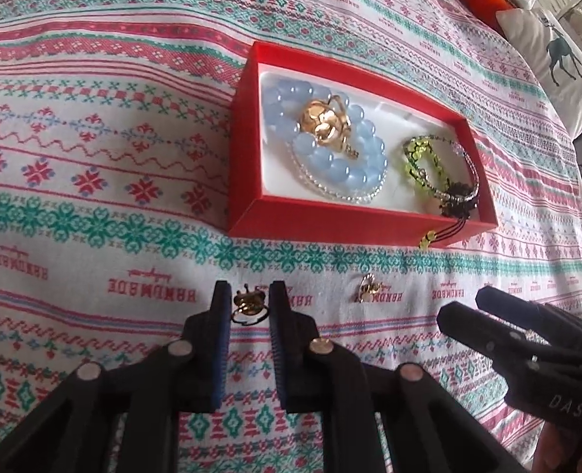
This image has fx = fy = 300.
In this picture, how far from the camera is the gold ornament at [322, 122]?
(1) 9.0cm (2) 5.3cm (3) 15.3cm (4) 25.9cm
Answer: 3
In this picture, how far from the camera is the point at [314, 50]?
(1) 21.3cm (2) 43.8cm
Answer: 1
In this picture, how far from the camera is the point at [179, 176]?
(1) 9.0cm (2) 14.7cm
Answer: 2
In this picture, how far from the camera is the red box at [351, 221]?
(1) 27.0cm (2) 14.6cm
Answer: 2
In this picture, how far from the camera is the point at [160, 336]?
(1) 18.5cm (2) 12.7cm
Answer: 2
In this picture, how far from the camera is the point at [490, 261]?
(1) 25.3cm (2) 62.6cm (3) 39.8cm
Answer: 1
